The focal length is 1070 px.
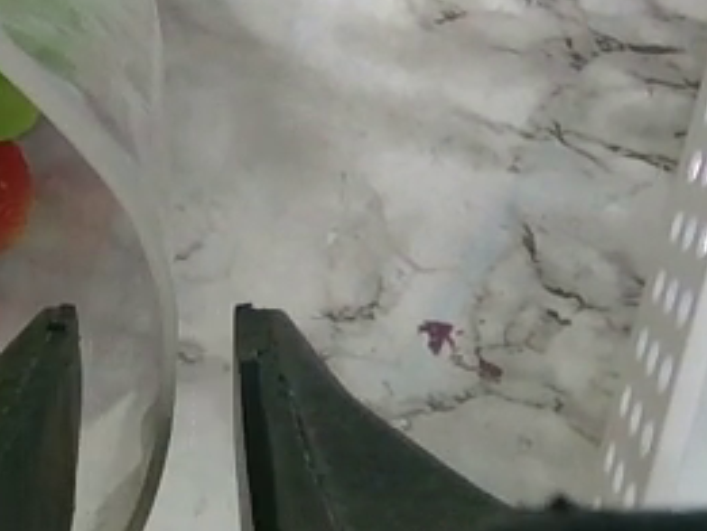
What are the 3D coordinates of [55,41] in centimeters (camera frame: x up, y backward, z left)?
(3.6, -16.4, 4.8)

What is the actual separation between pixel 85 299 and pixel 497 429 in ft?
0.392

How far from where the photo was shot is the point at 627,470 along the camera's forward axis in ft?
0.897

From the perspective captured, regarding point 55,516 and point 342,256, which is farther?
point 342,256

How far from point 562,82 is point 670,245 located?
2.04 inches

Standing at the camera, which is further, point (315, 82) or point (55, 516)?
point (315, 82)

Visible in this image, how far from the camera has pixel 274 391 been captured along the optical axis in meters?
0.112

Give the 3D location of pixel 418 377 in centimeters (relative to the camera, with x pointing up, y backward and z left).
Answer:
(-3.0, -29.9, -1.7)

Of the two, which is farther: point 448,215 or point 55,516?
point 448,215

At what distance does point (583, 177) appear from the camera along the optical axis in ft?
0.948

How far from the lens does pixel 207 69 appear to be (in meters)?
0.291

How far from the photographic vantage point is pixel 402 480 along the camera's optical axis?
0.287 ft

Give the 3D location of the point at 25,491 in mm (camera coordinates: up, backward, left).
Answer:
(-24, -109, 34)

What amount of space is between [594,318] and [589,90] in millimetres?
60

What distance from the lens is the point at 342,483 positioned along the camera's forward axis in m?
0.086

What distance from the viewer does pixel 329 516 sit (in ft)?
0.259

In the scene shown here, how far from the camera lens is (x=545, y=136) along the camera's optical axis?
0.288 metres

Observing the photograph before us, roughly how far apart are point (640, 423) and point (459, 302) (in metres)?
0.061

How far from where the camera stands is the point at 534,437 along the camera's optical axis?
0.983 feet

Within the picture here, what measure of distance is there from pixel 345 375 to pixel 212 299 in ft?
0.140
